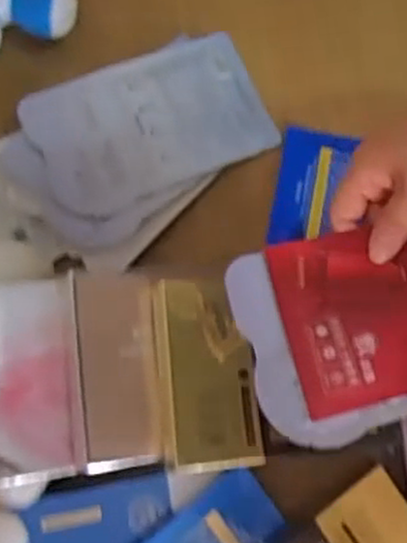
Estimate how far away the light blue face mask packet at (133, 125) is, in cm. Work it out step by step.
Opposite edges: (43, 168), (252, 80)
Real size ≈ 19.0 cm
Size in pixels = sqrt((252 - 43)^2 + (168 - 80)^2) = 227 px
Focal length ≈ 740 px
Depth = focal length * real size / size in pixels = 740 * 19.0 / 227 = 61.9 cm
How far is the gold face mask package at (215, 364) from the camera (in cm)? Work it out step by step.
Opposite edges: (197, 280), (216, 471)
Real size ≈ 13.4 cm
Size in pixels = sqrt((216 - 197)^2 + (471 - 280)^2) = 192 px
Depth = focal length * real size / size in pixels = 740 * 13.4 / 192 = 51.6 cm
